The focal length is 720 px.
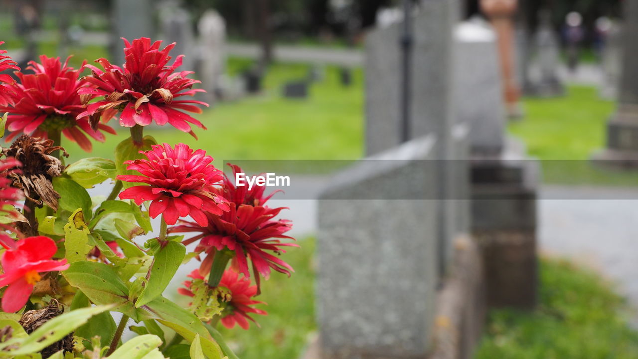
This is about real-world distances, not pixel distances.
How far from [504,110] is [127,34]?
624cm

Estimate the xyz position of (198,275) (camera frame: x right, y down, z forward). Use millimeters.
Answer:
(-152, 121, 913)

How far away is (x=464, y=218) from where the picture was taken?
4984mm

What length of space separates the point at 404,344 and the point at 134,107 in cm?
218

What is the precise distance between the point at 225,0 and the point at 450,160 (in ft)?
112

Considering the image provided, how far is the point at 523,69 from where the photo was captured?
66.2ft

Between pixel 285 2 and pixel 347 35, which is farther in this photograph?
pixel 347 35

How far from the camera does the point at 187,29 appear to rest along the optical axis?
14703 mm

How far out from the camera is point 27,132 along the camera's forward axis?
0.83m

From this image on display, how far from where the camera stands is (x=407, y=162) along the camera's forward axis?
265cm

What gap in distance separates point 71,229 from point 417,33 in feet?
11.0

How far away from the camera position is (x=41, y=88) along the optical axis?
2.83ft

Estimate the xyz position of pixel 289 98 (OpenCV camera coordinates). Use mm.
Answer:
(-753, -2079, 18641)

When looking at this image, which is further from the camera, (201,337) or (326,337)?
(326,337)

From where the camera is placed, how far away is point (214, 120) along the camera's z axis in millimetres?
14719

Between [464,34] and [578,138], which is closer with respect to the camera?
[464,34]

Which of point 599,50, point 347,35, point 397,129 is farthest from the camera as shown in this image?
point 347,35

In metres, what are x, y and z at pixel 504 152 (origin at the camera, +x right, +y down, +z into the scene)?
(1.43, -0.21, 5.57)

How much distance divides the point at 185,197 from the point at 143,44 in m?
0.18

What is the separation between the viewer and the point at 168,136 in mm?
12078

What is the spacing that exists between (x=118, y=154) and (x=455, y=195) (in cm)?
371

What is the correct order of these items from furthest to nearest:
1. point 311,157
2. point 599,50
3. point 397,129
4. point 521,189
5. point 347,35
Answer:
point 347,35 > point 599,50 > point 311,157 > point 521,189 > point 397,129

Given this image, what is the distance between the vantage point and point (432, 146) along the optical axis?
3.11 m
